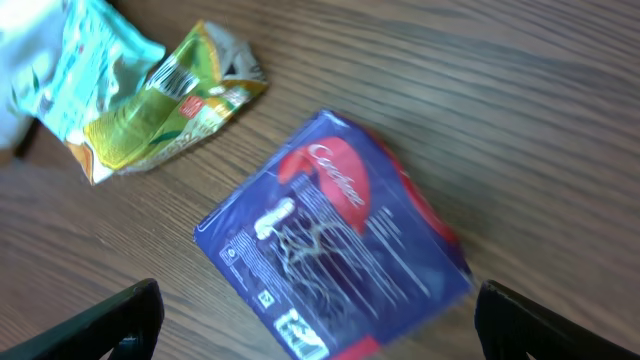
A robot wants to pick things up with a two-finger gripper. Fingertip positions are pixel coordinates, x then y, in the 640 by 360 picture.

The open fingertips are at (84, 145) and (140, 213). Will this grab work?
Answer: No

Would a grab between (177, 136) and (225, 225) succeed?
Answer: No

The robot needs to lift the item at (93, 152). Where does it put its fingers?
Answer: [[144, 75], [200, 157]]

